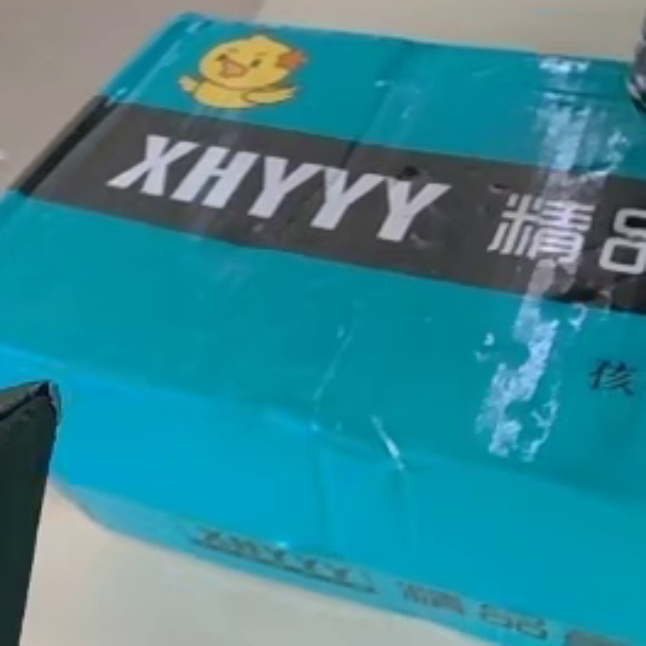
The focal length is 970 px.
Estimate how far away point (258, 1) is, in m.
0.39
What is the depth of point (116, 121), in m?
0.23
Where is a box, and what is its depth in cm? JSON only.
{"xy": [382, 307], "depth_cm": 18.3}
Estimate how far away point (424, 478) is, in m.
0.17
